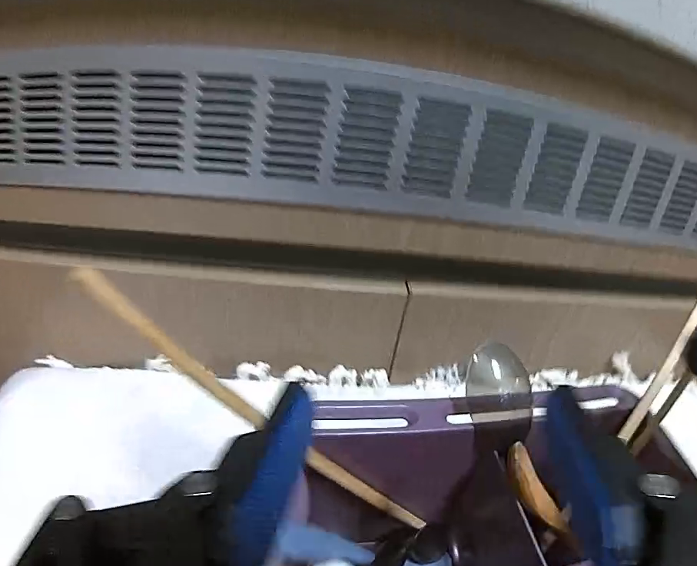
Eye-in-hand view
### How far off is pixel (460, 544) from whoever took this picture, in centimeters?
21.8 centimeters

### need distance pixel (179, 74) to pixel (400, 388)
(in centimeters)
25.7 centimeters

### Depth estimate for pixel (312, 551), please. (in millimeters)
137 millimeters

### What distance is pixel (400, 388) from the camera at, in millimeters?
344 millimeters

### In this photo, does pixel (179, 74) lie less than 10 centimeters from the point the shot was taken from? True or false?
false

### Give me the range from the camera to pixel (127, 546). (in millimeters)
71 millimeters

